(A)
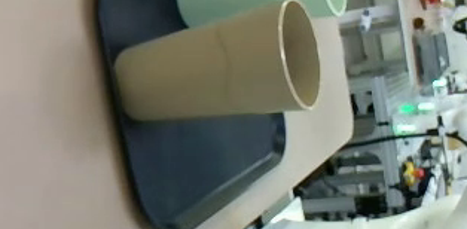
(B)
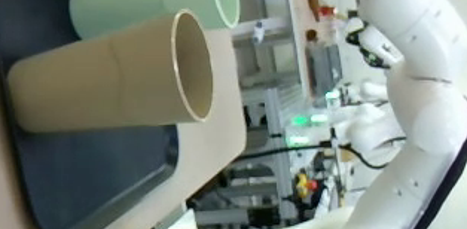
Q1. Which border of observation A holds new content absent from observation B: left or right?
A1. Left.

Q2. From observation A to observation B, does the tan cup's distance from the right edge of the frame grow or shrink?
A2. Grow.

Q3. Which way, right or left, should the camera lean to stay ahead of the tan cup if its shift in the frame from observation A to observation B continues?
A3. Left.

